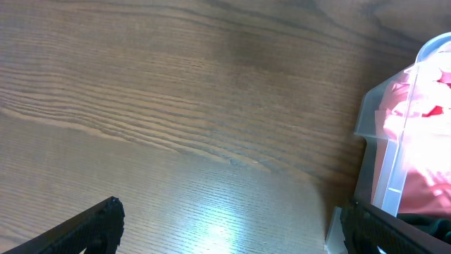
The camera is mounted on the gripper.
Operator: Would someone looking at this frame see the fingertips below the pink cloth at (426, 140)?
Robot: yes
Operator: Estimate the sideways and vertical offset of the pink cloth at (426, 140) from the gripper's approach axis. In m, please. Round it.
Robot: 0.19m to the right, 0.03m down
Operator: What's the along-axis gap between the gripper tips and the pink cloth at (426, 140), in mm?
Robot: 117mm
